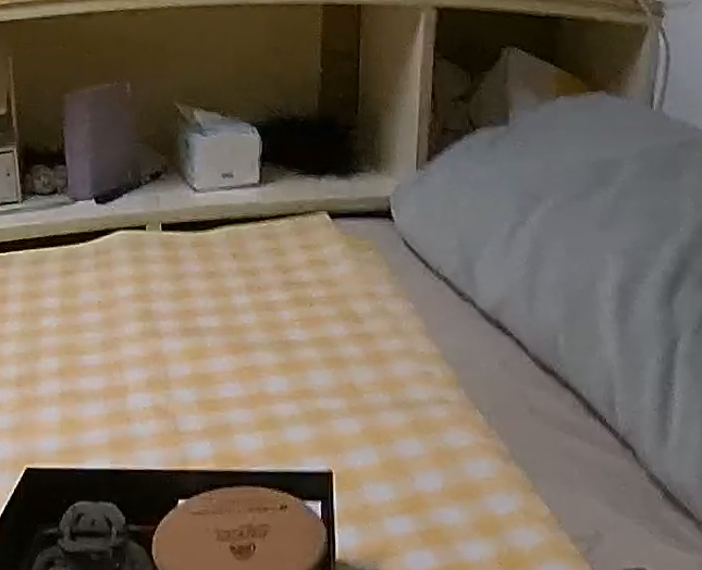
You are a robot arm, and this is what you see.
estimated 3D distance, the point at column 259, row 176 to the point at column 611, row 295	0.558m
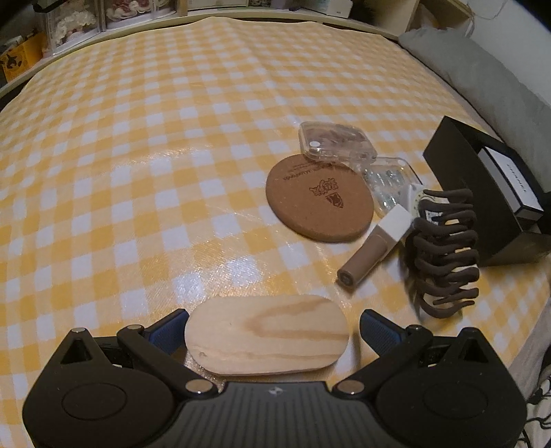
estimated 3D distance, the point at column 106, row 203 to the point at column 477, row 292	0.308m
